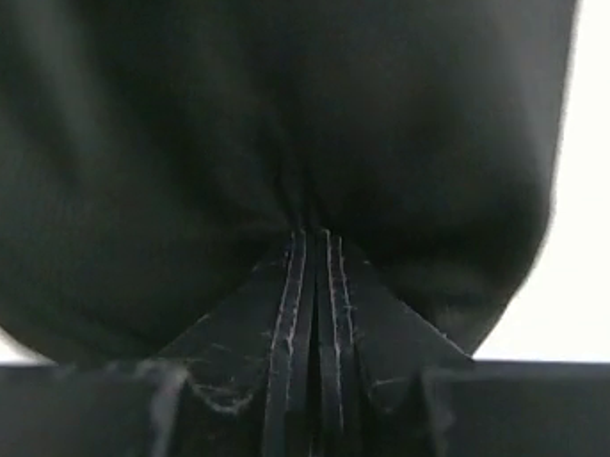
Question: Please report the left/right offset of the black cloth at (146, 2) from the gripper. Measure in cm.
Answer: Left 3.3 cm.

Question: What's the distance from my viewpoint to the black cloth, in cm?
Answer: ~14.5 cm.

